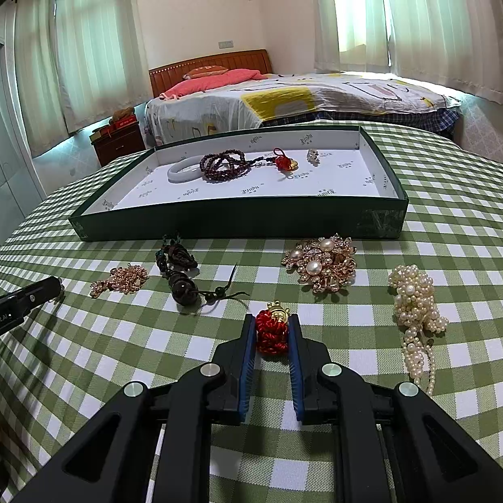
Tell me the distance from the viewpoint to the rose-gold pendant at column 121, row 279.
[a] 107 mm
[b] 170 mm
[b] 170 mm

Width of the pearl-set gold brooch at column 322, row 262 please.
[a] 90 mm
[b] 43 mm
[b] 43 mm

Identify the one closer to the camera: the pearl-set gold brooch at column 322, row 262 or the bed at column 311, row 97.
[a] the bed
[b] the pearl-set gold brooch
[b] the pearl-set gold brooch

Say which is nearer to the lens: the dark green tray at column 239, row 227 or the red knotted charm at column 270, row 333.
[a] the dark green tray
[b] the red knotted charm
[b] the red knotted charm

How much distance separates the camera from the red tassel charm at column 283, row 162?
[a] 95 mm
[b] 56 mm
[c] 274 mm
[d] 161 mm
[c] 274 mm

